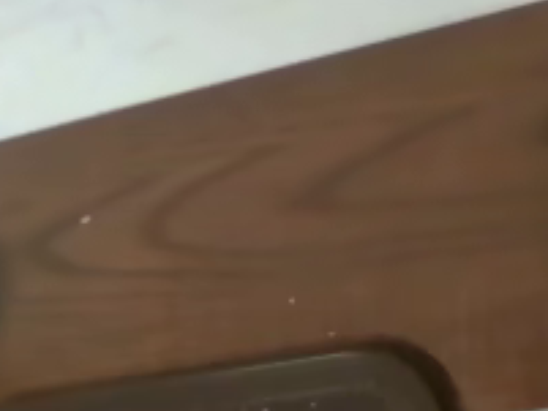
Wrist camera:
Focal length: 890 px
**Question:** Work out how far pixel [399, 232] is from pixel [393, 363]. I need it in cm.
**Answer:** 7.5 cm

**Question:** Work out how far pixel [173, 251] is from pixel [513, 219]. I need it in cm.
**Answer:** 19.7 cm

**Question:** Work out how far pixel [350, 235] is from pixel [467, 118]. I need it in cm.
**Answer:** 8.8 cm

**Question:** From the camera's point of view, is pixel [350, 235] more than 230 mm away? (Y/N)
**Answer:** Y

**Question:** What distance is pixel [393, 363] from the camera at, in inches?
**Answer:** 15.8 in

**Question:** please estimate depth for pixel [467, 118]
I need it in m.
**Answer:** 0.468 m

